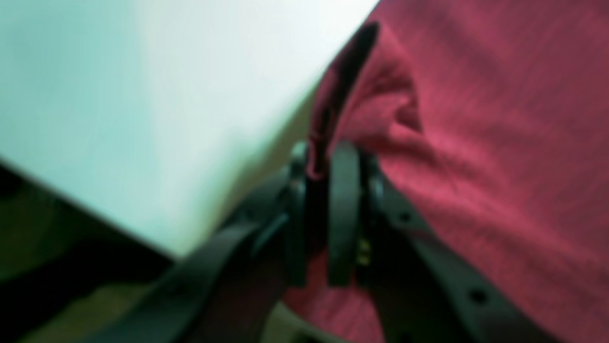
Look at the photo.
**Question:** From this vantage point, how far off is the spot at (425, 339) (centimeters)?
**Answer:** Approx. 6.8 centimeters.

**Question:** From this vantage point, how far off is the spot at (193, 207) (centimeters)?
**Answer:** Approx. 19.3 centimeters.

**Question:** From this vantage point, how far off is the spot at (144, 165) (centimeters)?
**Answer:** Approx. 19.0 centimeters.

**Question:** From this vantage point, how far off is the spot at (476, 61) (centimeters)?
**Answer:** Approx. 18.4 centimeters.

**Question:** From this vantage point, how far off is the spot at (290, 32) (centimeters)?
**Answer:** Approx. 18.5 centimeters.

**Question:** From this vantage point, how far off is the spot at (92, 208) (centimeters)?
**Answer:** Approx. 19.2 centimeters.

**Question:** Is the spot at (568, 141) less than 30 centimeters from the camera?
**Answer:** Yes.

